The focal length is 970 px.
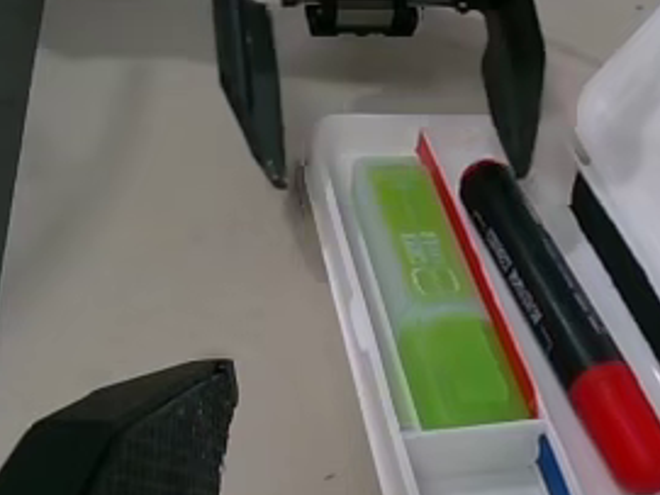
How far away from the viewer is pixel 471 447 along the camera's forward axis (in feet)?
0.718

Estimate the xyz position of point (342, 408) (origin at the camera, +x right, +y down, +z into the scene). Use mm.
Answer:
(3, 42, 250)

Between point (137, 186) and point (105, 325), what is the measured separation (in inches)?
2.45

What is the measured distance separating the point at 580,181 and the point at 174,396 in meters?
0.240

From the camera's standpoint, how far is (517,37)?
12.67 inches

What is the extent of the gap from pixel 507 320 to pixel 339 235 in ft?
0.174

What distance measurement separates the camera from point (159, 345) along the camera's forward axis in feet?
0.857

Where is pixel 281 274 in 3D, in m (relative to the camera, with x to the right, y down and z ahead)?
(-0.013, 0.008, 0.287)

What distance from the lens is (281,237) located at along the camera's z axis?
30.0 centimetres

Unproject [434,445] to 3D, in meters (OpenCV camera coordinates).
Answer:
(0.024, 0.045, 0.216)

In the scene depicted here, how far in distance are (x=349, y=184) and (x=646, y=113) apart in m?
0.102

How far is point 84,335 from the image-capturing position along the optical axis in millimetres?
262

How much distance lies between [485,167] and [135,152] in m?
0.114

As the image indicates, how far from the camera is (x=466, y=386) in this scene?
0.226 m

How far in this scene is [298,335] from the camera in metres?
0.269

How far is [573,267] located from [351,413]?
0.088m

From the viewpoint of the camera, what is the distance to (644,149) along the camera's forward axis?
0.305 meters

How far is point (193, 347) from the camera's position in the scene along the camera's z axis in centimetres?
26.1
